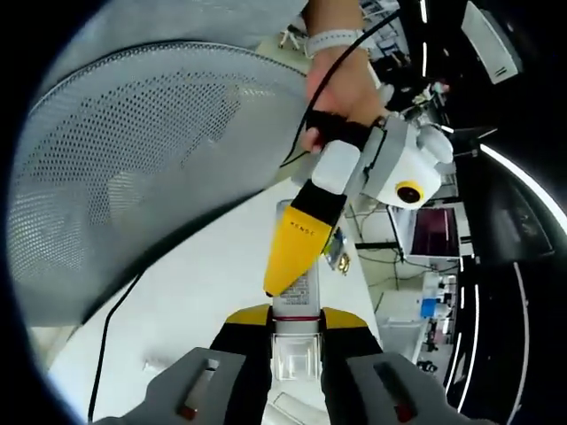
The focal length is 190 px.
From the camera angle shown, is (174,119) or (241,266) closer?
(174,119)

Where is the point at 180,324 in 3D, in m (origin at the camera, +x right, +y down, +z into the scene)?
(-0.173, 0.154, 0.212)

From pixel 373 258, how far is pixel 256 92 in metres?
2.74

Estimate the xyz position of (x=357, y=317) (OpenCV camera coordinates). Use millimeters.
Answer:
(34, 53, 90)

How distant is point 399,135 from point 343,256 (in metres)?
0.46

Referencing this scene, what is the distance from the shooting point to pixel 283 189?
0.39 m

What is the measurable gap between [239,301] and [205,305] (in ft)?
0.21

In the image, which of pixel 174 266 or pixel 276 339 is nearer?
pixel 276 339

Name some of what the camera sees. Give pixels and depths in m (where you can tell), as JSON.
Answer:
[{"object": "grey mesh chair", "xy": [133, 159]}, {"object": "black cable", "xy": [104, 336]}, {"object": "table", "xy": [186, 301], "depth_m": 0.228}]

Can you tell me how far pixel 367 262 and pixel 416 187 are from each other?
2.47 m

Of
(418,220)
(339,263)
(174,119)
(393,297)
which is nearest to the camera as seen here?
(174,119)

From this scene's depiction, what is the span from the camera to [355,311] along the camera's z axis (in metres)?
0.59

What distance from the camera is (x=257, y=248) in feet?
1.09

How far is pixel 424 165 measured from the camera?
11.5cm

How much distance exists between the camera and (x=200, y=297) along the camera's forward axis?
246 mm

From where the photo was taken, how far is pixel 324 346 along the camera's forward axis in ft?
0.22

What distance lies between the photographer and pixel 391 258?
319.8 cm

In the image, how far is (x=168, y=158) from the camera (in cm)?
14.1
